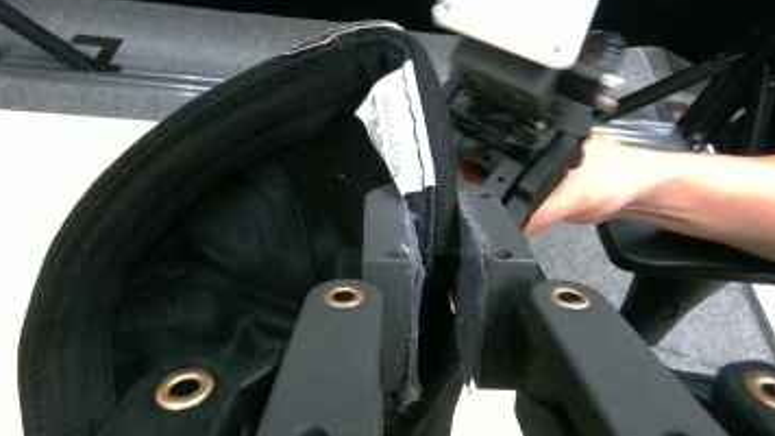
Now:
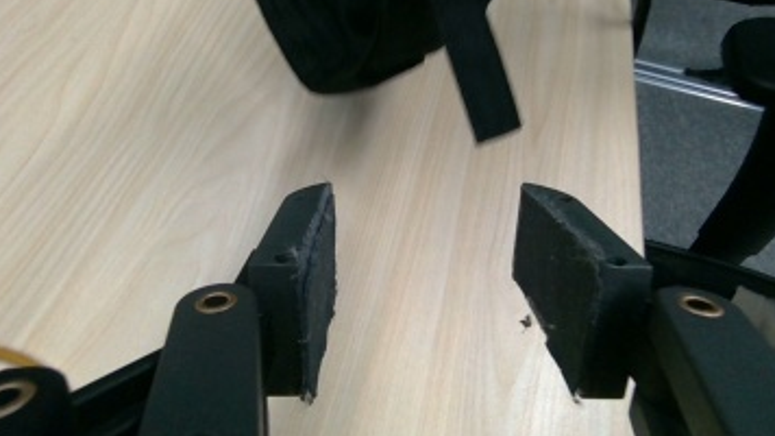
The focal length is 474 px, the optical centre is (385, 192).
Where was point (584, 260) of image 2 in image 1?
on the gripper
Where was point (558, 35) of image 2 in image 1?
hidden
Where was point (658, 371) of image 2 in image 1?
on the gripper
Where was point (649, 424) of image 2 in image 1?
on the gripper
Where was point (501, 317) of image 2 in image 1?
out of view
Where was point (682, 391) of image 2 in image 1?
on the gripper
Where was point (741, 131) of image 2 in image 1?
hidden
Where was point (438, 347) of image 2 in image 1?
out of view
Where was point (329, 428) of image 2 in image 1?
out of view
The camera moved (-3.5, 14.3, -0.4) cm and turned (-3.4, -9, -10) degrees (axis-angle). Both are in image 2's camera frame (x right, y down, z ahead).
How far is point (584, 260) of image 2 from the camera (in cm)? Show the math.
Same point in image 1: it moves with the camera, so can't triangulate
Depth by eye ≈ 7.5 cm
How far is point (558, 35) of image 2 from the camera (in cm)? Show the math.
Same point in image 1: hidden, so can't triangulate
Depth by eye ≈ 36.5 cm
